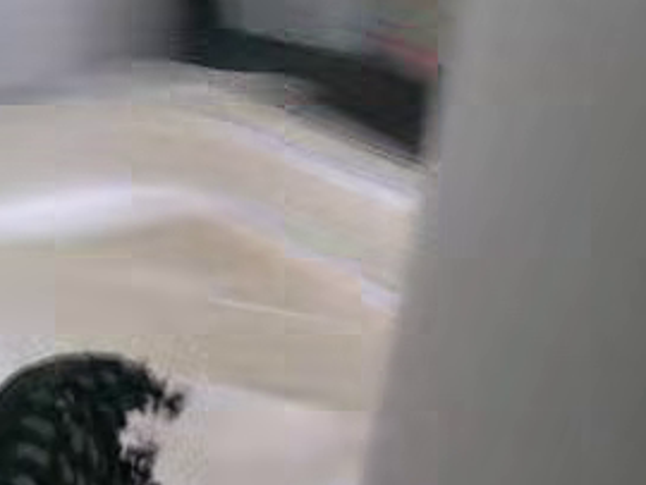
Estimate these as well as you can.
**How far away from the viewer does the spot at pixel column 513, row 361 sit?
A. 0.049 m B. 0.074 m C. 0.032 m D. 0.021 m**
A

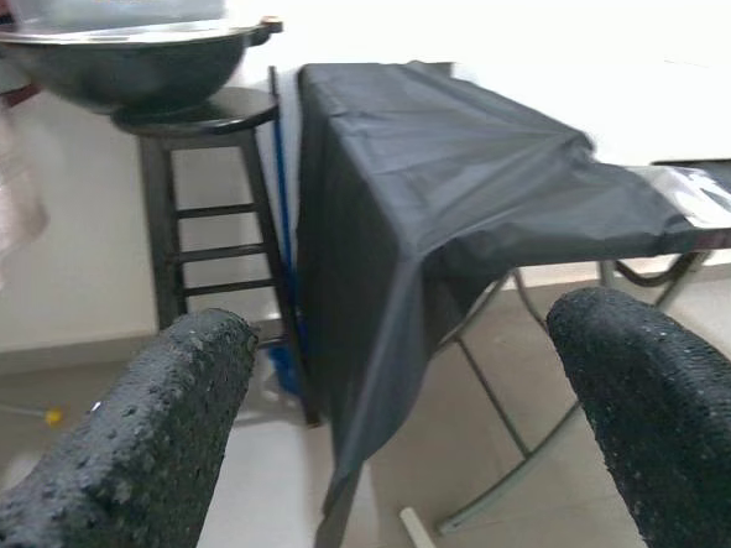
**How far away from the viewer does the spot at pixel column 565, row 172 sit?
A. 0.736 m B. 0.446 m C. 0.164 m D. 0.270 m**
B

